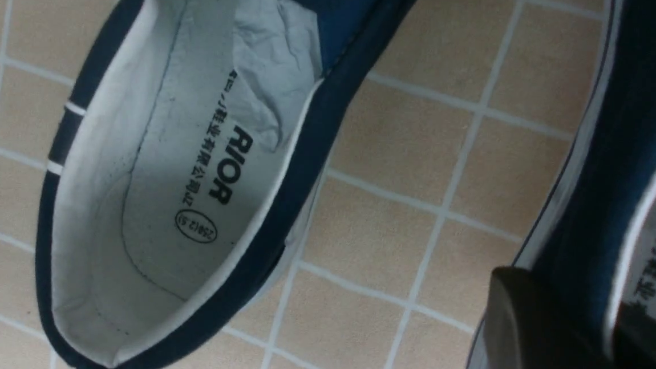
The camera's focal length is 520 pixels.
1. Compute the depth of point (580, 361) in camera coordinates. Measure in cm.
approx. 8.0 cm
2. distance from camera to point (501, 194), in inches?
approx. 7.3 in
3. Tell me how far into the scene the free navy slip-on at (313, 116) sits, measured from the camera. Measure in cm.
approx. 13.2 cm
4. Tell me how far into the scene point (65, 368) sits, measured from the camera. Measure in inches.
approx. 9.4 in
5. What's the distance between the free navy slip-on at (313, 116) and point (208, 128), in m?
approx. 0.062 m
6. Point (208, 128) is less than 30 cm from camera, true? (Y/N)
Y
